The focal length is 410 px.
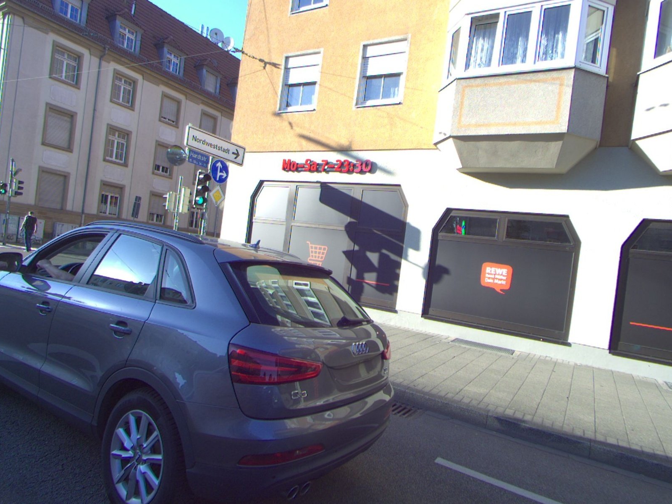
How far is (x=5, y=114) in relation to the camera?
70.9ft

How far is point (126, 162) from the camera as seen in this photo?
88.6 feet

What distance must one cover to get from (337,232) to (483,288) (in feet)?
12.7

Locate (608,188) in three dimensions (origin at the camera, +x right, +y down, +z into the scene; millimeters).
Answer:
(5169, -1150, 7815)

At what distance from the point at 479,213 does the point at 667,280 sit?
3538 mm

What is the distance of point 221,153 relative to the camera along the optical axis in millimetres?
10665

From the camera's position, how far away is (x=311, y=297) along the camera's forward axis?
2.86 m

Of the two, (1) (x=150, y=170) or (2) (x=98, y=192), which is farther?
(1) (x=150, y=170)

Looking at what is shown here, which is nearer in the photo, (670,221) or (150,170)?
(670,221)

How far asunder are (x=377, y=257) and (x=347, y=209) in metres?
1.45

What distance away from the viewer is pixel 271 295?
9.49ft

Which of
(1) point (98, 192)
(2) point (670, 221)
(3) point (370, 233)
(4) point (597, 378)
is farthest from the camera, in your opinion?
(1) point (98, 192)

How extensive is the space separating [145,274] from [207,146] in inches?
309

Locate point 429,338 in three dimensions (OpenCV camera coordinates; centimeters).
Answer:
(195, 175, 861)

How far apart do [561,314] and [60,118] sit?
1057 inches

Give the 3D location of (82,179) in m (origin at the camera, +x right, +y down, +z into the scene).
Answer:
(-14.97, -4.09, 24.85)

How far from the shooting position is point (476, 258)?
29.5 feet

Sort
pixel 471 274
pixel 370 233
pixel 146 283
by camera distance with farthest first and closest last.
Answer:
pixel 370 233 > pixel 471 274 > pixel 146 283

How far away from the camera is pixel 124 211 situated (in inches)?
1071

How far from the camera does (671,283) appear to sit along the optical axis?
7307 millimetres

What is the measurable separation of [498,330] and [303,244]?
17.8ft

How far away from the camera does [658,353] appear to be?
729 centimetres

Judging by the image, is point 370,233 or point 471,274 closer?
point 471,274
